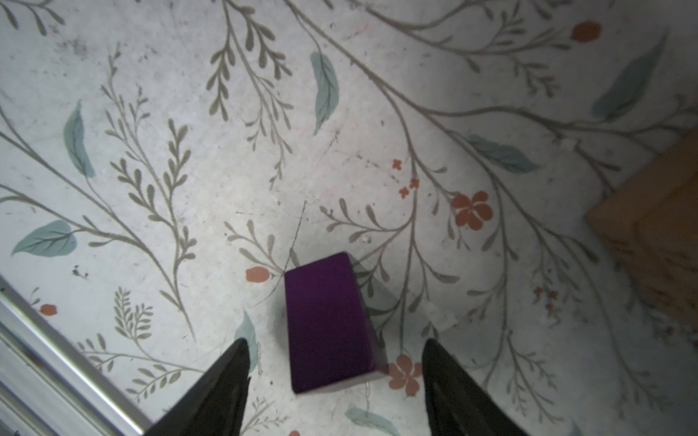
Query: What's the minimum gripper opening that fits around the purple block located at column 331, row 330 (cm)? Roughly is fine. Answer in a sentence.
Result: A gripper closing on the purple block located at column 331, row 330 needs an opening of about 3 cm.
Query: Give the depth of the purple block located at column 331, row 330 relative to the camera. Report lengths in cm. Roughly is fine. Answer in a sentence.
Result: Measured from the camera, the purple block located at column 331, row 330 is 9 cm away.
